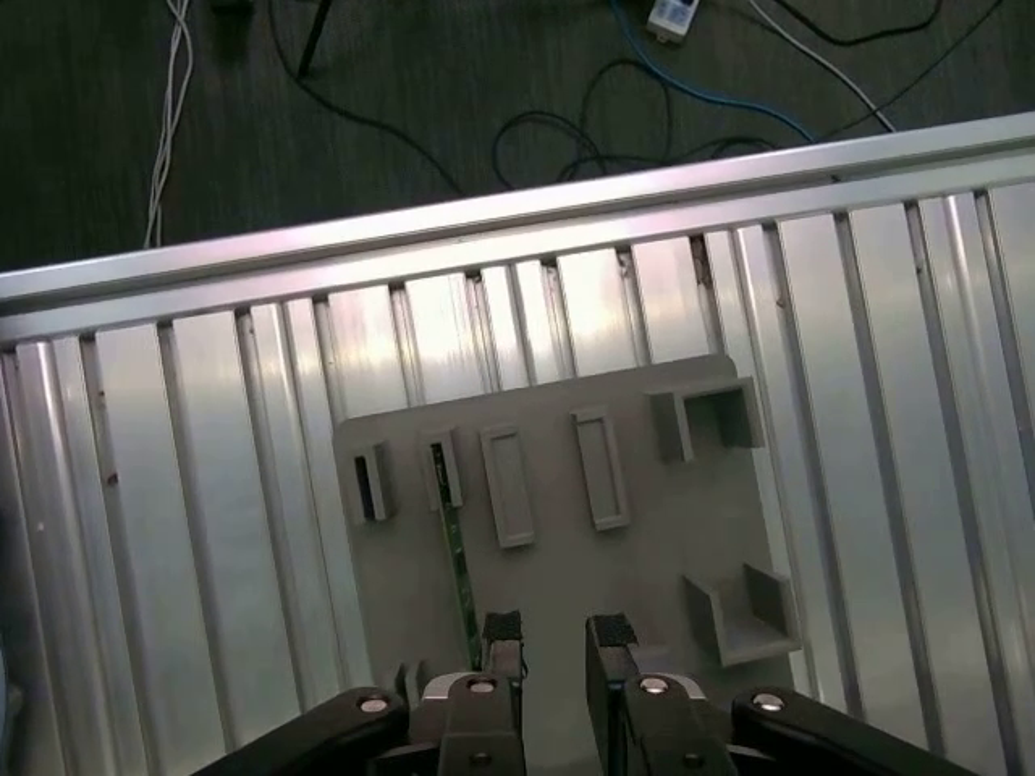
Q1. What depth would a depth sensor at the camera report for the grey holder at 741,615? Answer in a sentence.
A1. The distance between the lens and the grey holder at 741,615 is 12.5 in.

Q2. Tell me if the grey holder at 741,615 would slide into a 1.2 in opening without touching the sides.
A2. No

